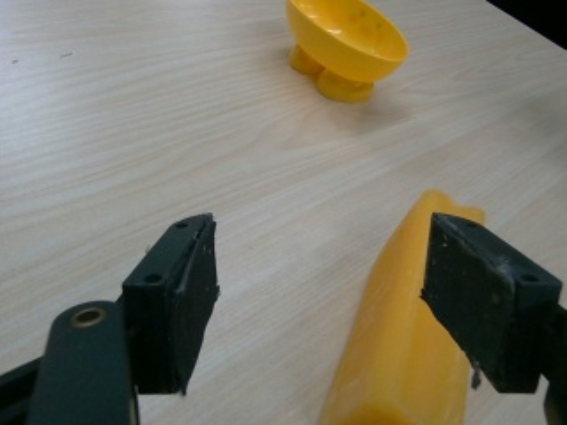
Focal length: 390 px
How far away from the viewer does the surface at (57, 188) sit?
20.8 cm.
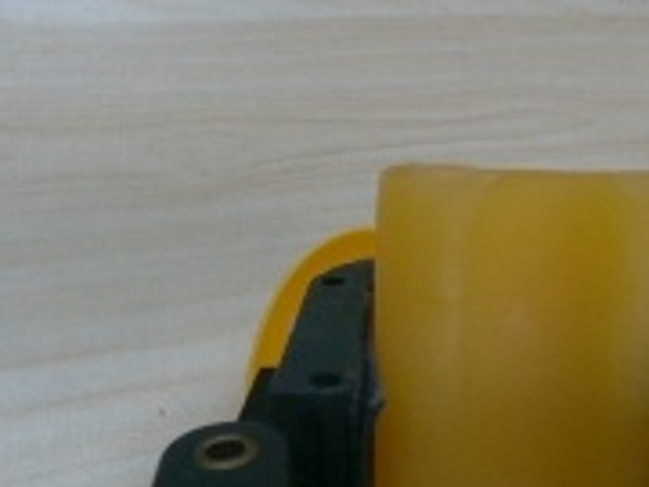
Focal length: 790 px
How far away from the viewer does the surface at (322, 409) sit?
7.4 cm.
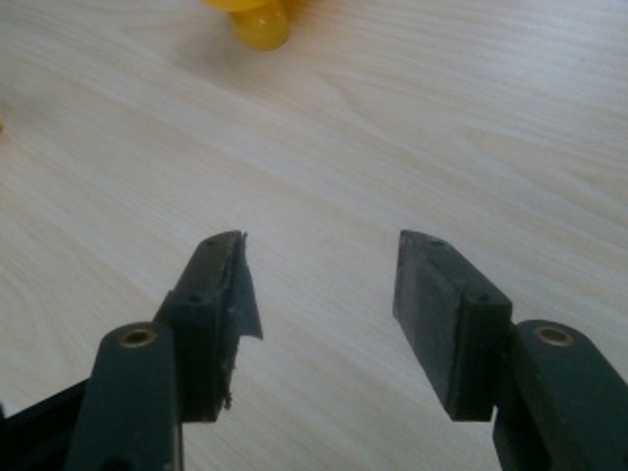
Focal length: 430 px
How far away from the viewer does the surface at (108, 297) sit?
18.9 cm.
